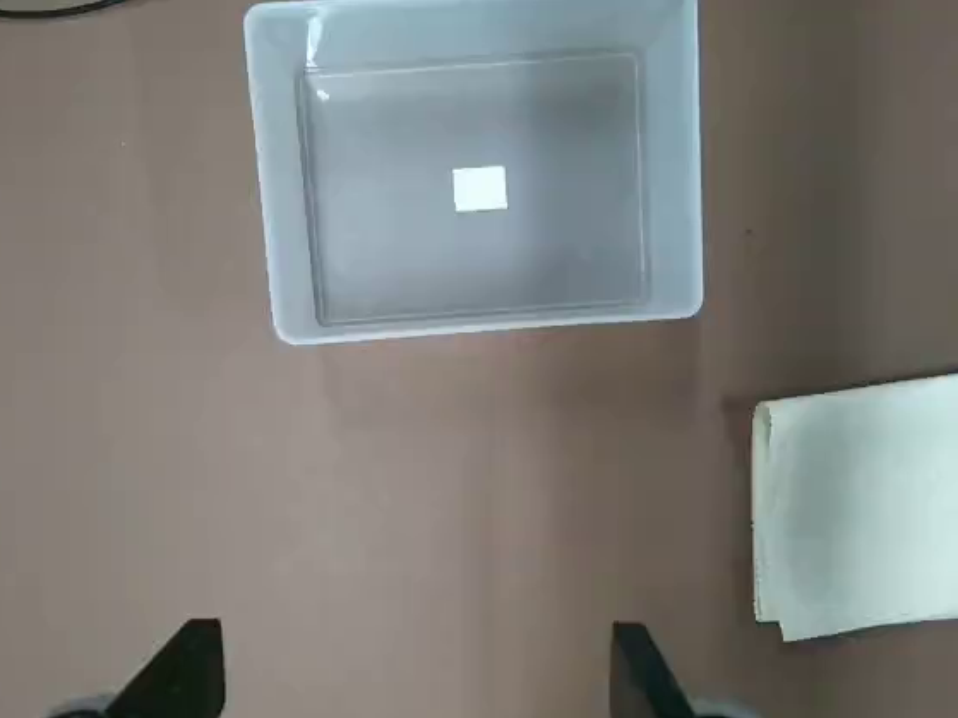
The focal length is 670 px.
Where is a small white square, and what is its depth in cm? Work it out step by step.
Location: (479, 185)
Edges: (455, 191), (504, 187)
Span in the image = √((504 − 455)² + (191 − 187)²) = 49 px
Real span ≈ 4.4 cm
Depth = focal length × real span ÷ span in the image = 670 × 4.4 ÷ 49 = 60.2 cm
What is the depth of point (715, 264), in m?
0.59
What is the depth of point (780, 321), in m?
0.60
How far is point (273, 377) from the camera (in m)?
0.60
